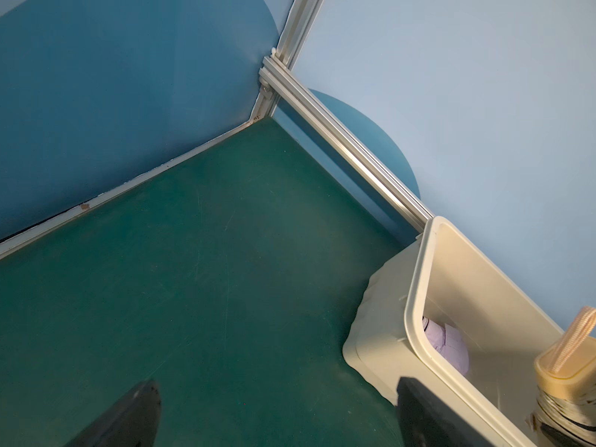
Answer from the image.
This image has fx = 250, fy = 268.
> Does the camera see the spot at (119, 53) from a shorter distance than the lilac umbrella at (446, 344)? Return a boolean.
True
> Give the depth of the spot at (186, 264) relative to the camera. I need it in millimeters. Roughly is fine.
289 mm.
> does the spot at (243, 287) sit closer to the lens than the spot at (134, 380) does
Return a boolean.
False
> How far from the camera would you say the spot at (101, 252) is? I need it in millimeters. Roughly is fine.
250 mm.
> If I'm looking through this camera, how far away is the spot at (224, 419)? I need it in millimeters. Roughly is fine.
235 mm.
